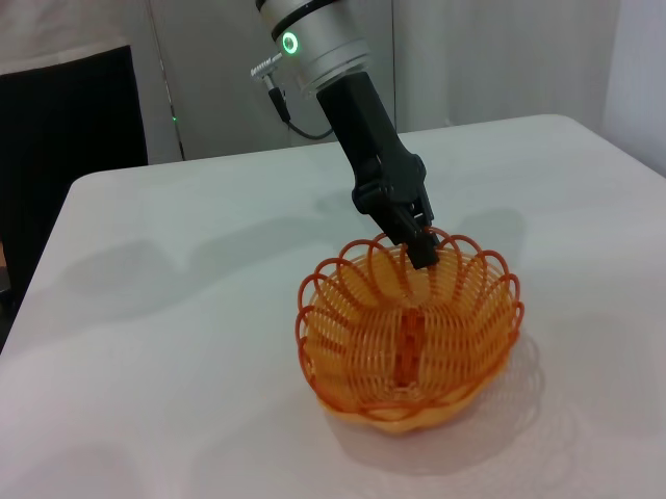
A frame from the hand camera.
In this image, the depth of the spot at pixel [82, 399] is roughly 412 millimeters.
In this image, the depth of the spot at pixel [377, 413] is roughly 356 millimeters.
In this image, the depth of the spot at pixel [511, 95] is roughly 1085 millimeters.
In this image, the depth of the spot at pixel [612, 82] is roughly 787 millimeters.
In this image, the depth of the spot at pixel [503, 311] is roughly 408 millimeters.
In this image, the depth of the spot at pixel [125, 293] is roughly 513 millimeters.
